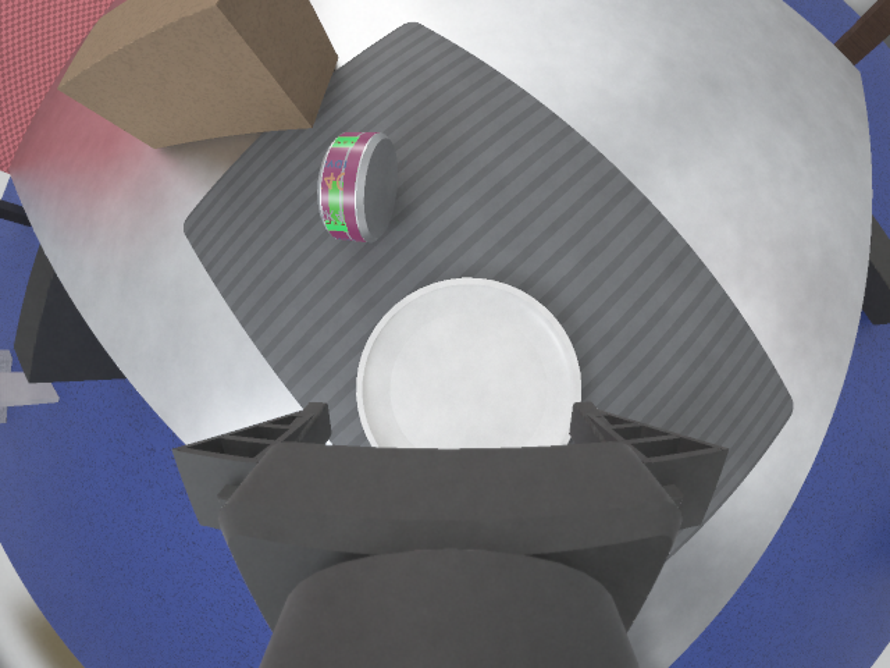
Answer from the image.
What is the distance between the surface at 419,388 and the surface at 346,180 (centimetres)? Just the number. 16.5
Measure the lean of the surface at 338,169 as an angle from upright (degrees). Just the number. 82
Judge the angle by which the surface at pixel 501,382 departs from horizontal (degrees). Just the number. 0
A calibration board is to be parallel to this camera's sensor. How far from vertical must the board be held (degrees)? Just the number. 84
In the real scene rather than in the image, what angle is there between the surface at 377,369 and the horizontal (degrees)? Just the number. 22
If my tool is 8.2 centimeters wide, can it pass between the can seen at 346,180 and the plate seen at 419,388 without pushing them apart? no
